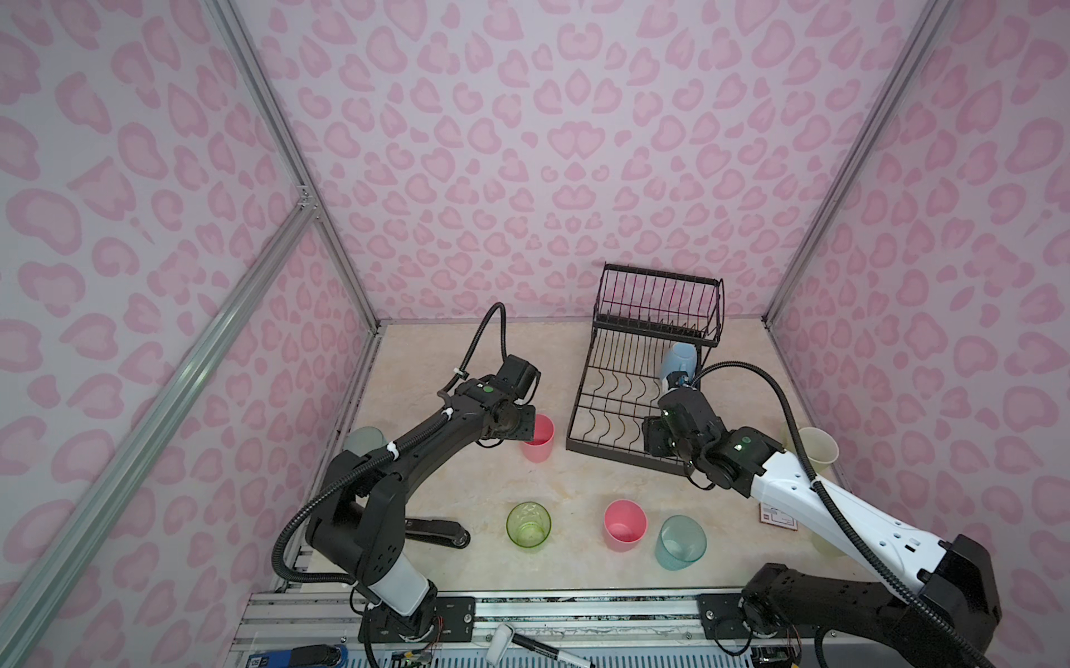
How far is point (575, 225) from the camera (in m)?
1.036
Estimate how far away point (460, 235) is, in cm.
105.2
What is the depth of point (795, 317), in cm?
116.5
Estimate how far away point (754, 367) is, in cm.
67.2
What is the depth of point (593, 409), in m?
1.009
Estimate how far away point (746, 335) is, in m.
1.211
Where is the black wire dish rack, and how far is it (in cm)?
(656, 330), 87.0 cm
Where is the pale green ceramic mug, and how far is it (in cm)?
(822, 449), 87.2 cm
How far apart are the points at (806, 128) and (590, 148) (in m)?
0.447
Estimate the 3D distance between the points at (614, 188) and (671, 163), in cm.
13.2
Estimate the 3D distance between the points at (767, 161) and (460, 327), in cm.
86.7
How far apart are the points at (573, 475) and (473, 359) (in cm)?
38.2
